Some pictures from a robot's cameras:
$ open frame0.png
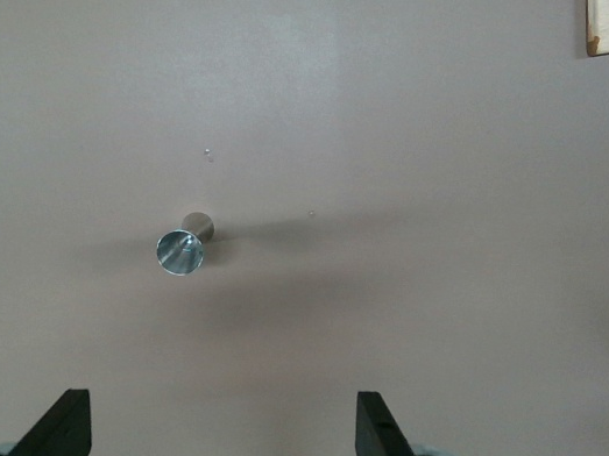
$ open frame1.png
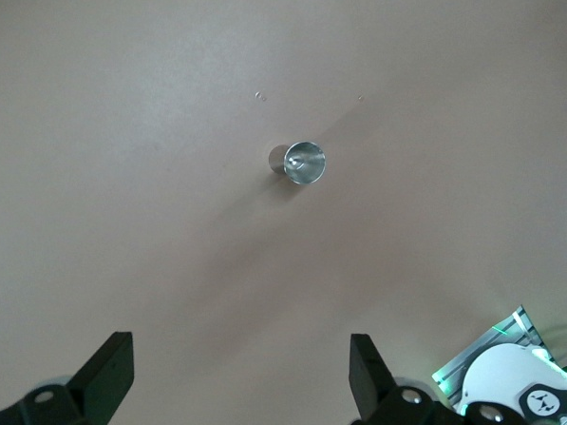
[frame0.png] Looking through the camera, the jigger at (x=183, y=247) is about 45.9 centimetres away.
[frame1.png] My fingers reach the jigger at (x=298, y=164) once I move 4.6 centimetres right, 8.1 centimetres up and 25.5 centimetres forward.
